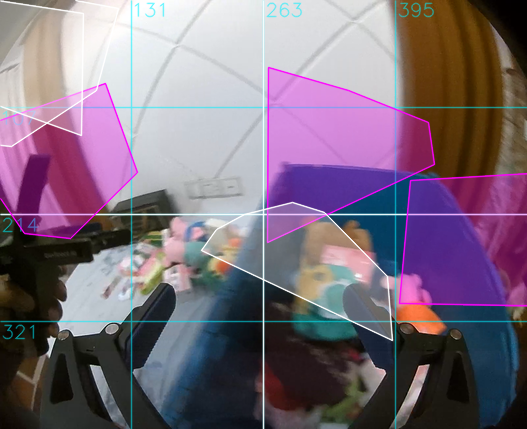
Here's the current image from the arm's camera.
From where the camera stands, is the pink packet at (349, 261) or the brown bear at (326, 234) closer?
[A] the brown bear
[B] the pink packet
B

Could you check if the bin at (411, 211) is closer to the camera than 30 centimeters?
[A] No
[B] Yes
A

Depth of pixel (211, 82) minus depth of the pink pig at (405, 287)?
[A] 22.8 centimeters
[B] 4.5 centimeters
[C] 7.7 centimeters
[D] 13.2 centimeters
A

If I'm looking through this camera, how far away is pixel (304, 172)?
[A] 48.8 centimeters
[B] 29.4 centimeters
A

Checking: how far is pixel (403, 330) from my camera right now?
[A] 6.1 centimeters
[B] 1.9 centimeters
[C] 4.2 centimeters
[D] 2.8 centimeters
A

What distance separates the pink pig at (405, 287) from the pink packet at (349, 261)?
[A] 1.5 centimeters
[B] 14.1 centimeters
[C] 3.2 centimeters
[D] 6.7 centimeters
B

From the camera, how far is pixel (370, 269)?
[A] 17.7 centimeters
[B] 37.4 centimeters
B

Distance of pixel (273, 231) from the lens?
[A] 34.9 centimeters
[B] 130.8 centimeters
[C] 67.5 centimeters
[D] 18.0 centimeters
A

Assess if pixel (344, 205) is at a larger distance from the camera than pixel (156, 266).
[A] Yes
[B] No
B

